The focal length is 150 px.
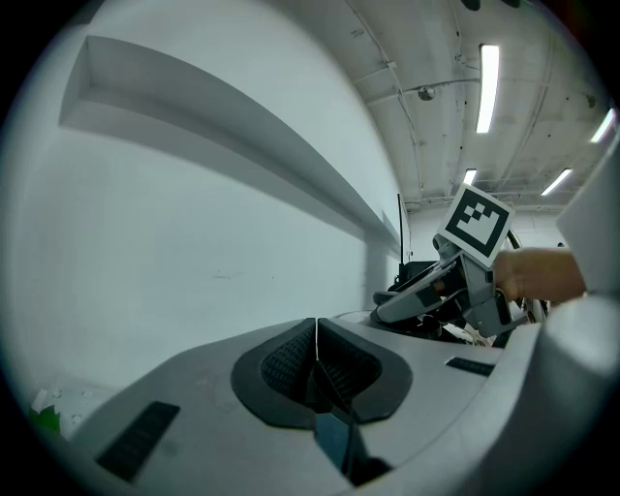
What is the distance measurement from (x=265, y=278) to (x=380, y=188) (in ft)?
3.636

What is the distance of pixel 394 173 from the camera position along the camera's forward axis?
2202 mm

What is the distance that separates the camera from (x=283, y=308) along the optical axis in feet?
1.669

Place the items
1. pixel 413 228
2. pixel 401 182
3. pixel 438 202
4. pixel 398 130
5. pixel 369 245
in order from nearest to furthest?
pixel 369 245, pixel 398 130, pixel 401 182, pixel 438 202, pixel 413 228

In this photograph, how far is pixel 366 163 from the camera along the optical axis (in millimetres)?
857

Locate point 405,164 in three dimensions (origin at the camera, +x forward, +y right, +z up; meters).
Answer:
(2.252, 1.729, 1.562)

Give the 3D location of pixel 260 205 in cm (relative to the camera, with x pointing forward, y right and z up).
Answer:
(45.2, -17.1, 13.6)

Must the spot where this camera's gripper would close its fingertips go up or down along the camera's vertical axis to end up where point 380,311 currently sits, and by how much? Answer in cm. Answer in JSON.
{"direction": "down", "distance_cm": 2.5}

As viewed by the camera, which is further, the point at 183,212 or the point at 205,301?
the point at 205,301

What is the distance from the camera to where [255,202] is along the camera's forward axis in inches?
17.24

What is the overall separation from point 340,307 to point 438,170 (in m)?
3.362

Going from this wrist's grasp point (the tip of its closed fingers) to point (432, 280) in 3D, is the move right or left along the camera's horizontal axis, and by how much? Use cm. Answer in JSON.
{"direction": "right", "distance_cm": 11.5}

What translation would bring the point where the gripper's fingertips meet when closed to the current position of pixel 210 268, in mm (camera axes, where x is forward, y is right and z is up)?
(222, -271, -1)

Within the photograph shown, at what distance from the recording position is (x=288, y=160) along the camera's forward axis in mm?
490

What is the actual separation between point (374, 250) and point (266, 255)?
1153 millimetres

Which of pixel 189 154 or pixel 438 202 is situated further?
pixel 438 202

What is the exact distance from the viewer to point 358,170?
72.3cm

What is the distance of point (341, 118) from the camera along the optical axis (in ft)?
2.013

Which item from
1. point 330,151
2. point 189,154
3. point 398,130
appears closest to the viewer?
point 189,154

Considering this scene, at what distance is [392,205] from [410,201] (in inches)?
108.12

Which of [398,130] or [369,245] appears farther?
[398,130]

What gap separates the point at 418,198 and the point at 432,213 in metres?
0.969

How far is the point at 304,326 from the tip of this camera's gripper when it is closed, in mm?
23

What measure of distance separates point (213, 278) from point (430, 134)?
2998 millimetres

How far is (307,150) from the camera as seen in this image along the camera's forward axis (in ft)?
1.427

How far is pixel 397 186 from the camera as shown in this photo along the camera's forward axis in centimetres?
229.8

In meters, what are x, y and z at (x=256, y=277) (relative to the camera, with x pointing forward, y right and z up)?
(0.435, -0.176, -0.093)
